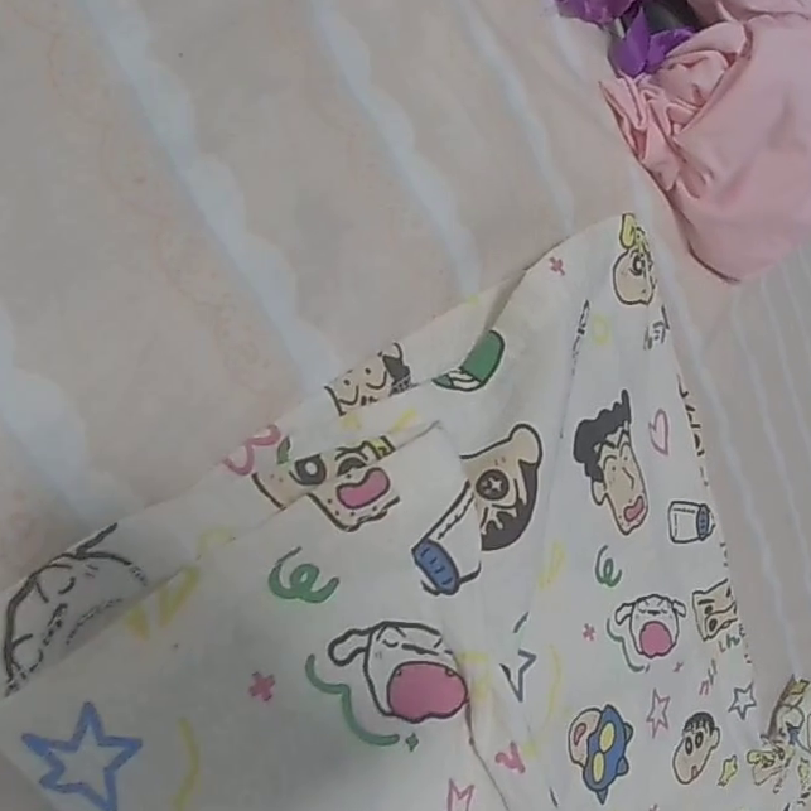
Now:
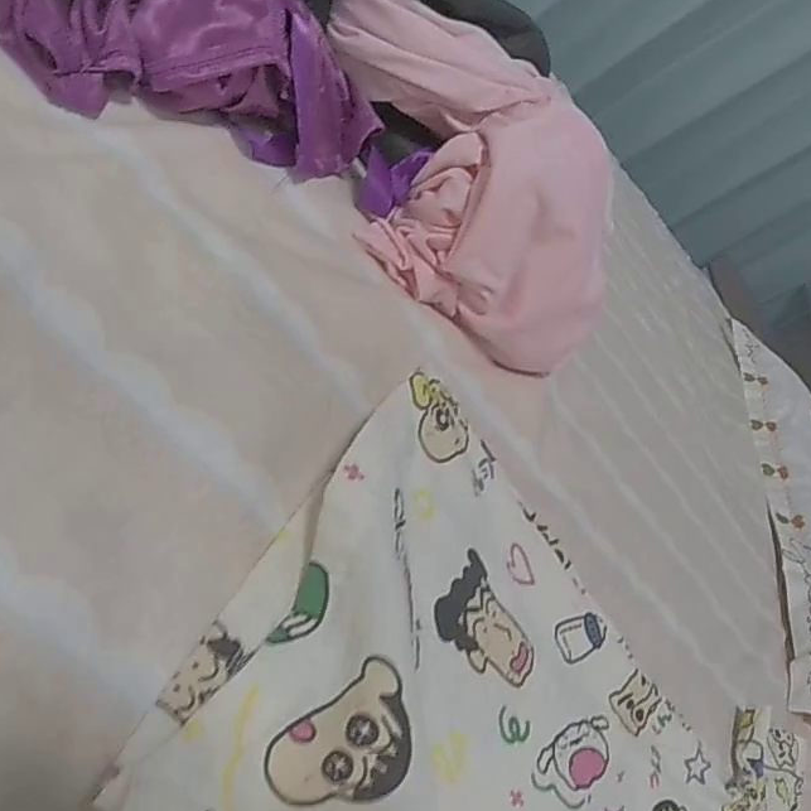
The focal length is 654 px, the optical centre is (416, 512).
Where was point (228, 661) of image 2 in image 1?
[395, 381]
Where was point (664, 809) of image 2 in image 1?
[702, 720]
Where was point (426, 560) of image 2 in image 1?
[586, 380]
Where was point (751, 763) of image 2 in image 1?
[787, 727]
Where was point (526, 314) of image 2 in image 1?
[738, 210]
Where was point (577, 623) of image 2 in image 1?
[691, 509]
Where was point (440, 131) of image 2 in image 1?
[707, 17]
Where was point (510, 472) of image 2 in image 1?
[677, 346]
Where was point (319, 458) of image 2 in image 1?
[521, 253]
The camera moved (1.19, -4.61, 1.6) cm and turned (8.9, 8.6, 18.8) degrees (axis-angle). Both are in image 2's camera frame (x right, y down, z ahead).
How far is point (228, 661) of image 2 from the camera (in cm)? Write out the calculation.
Same point in image 1: (395, 381)
Lens distortion: small
Without the rotation = (395, 381) rotated by (-8.9, -8.6, -18.8) degrees = (273, 511)
Parallax in y = 511 − 661 = -150 px
Pixels from centre = 511 − 512 = -1 px
Depth = (focal length × move down − pixels from centre × move ahead) ÷ parallax = (654 × (-4.61) − (-1) × 1.6) ÷ (-150) = (-3014.94 − (-1.6)) ÷ (-150) = -3013.34 ÷ (-150) = 20.1 cm
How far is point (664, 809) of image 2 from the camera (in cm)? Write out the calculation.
Same point in image 1: (702, 720)
Lens distortion: too large to triangulate
Depth ≈ 34.5 cm
